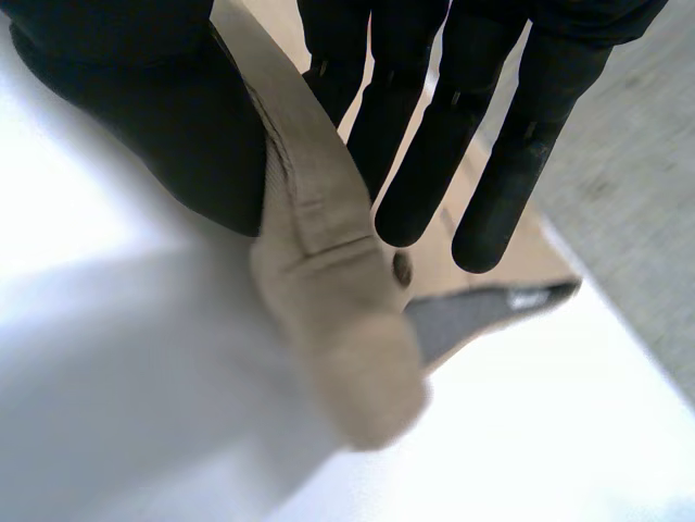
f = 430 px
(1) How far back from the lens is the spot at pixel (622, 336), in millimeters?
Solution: Its depth is about 487 millimeters.
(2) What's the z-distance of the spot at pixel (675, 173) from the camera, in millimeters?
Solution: 477 millimeters, roughly.
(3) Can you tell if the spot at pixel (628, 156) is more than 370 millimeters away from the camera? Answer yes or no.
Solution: Yes.
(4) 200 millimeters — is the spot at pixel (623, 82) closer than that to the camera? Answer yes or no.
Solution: No.
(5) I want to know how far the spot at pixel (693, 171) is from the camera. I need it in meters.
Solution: Close to 0.468 meters.
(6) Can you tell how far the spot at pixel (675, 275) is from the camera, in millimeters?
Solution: 491 millimeters from the camera.
